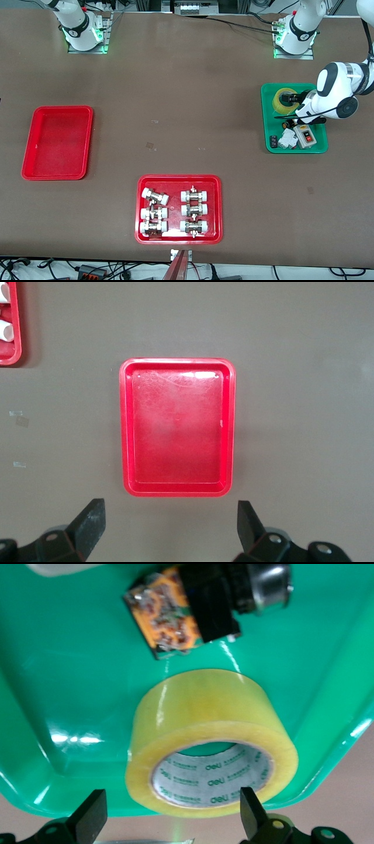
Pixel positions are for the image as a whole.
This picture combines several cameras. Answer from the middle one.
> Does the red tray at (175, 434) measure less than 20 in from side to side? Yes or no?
yes
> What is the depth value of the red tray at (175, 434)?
The depth is 56.1 cm.
